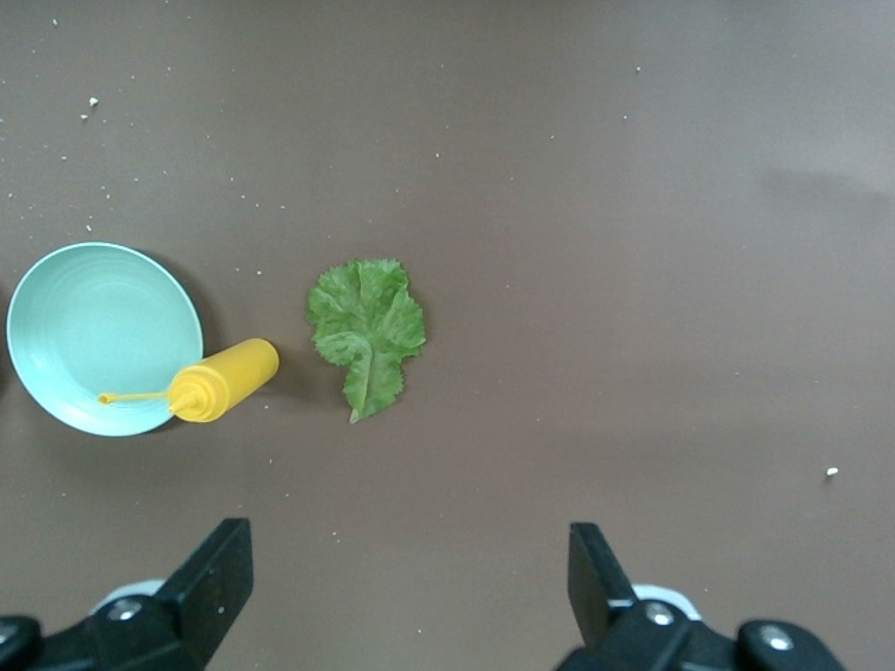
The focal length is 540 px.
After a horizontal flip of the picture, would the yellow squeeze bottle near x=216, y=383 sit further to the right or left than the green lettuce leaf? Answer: right
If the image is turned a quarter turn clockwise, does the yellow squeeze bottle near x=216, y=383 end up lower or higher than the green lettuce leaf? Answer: higher
